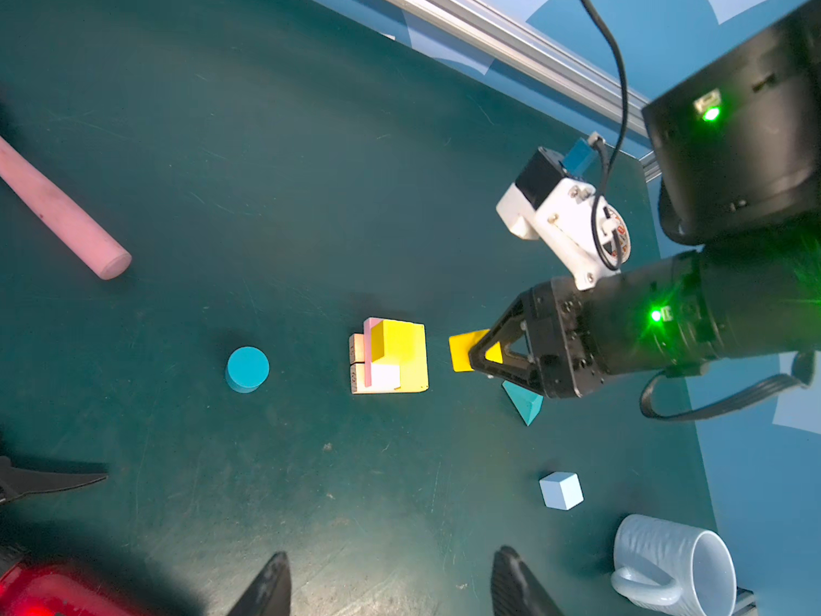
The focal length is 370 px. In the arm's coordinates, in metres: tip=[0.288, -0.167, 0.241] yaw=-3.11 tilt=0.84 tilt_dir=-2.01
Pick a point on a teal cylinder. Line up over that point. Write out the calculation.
Teal cylinder: at (246, 369)
Going straight down, the gripper lands at: (255, 499)
Offset right in the picture ≈ -0.019 m
Offset up in the picture ≈ 0.090 m
Picture right, in the arm's axes = (cos(yaw), sin(yaw)) = (cos(-3.11), sin(-3.11)) = (-1.000, -0.032)
Picture up, in the arm's axes = (-sin(yaw), cos(yaw)) = (0.032, -1.000)
Move = offset right × picture right + offset up × picture up = -0.019 × (-1.000, -0.032) + 0.090 × (0.032, -1.000) = (0.022, -0.089) m
New position = tip + move = (0.288, -0.167) + (0.022, -0.089) = (0.310, -0.256) m
Distance to move = √(0.022² + (-0.089)²) = 0.092 m
Lined up already (within 0.02 m)? 0.092 ≥ 0.02, so no
